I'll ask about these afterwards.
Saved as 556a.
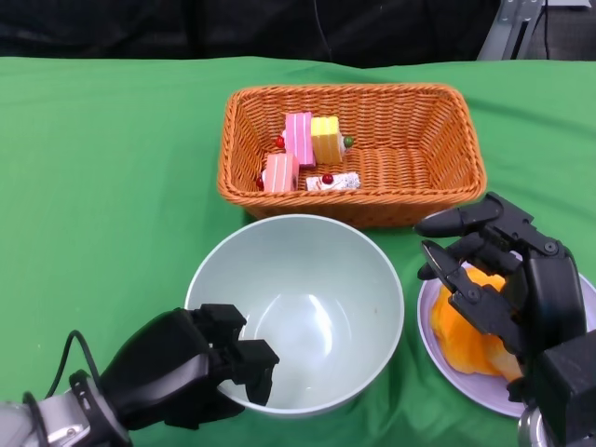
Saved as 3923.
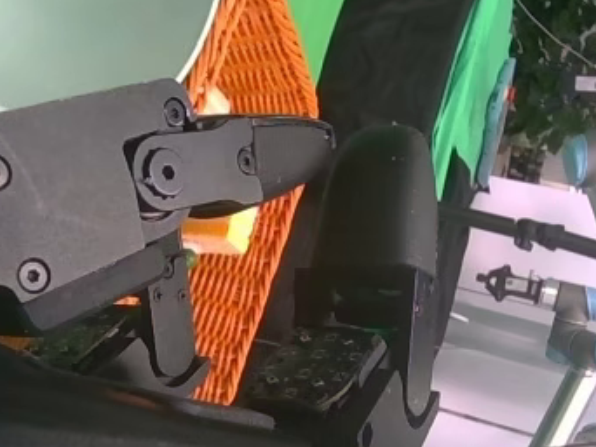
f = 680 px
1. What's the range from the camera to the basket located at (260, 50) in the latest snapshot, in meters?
The basket located at (260, 50) in the latest snapshot sits about 0.438 meters away.
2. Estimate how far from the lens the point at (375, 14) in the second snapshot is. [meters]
1.056 meters from the camera.
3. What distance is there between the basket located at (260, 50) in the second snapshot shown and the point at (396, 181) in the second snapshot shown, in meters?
Around 0.298 meters, point to point.
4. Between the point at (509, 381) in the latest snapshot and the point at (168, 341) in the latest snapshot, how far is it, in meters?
Roughly 1.794 meters in a straight line.
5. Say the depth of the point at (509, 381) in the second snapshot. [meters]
It's 1.798 meters away.
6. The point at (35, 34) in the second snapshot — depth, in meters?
0.260 meters or so.
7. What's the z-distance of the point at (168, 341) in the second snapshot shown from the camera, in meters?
Roughly 0.160 meters.
